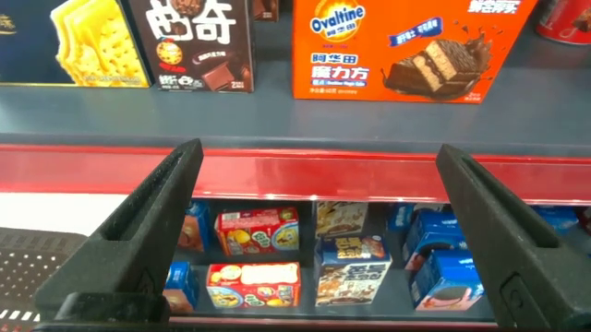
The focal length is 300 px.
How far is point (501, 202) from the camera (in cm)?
9.4
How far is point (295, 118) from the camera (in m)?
0.247
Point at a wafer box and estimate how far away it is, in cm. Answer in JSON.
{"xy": [66, 37], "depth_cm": 24.4}
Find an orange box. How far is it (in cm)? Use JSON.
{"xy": [401, 50], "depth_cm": 22.3}
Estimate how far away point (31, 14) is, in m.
0.232
